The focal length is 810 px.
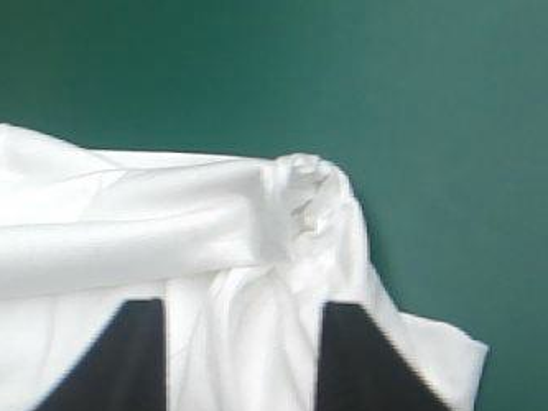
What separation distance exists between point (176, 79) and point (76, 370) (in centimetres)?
31.6

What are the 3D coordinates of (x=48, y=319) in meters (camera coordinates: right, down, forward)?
(-0.105, 0.053, 0.379)

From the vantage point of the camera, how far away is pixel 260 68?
39.0cm

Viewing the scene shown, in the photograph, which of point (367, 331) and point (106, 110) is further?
point (106, 110)

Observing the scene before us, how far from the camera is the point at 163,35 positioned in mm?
407

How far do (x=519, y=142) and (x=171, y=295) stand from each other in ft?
0.534

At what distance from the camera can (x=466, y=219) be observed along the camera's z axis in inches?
13.86

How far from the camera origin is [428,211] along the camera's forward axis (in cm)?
35.7

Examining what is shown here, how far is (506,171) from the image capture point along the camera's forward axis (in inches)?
13.83

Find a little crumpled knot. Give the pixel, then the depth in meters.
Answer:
(308, 201), 0.341 meters

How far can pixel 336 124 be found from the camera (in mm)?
374

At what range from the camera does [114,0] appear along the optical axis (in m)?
0.419

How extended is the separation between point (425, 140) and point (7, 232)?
0.630 ft

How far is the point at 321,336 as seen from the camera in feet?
0.358

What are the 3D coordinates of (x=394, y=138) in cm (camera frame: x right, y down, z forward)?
(5.4, -3.0, 36.6)

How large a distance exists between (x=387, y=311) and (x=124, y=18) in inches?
8.01

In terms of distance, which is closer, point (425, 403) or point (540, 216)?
point (425, 403)

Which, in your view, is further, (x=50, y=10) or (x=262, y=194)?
(x=50, y=10)
